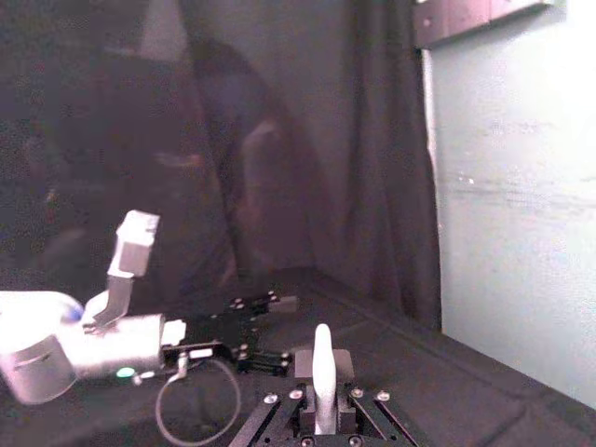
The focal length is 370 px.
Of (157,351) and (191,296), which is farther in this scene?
(191,296)

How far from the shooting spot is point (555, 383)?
0.730m

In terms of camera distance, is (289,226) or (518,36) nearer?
(518,36)

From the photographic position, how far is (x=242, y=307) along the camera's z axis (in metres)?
0.434

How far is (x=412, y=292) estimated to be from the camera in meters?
0.933

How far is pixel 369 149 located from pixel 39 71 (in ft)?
2.245

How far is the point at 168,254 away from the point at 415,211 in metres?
0.585

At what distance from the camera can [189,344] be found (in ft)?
1.250

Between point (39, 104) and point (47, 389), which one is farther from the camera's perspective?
point (39, 104)

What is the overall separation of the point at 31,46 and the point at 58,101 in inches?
3.97

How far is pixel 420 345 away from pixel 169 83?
0.669 m

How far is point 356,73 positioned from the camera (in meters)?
0.830

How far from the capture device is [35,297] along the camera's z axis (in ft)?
1.253

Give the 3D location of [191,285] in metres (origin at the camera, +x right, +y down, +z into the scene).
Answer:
(-0.245, 0.142, 0.847)

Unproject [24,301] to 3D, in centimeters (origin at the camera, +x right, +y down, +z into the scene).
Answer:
(-27.6, 7.8, 36.8)

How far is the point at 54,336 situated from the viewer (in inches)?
13.80

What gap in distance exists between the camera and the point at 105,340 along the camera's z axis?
1.177 feet
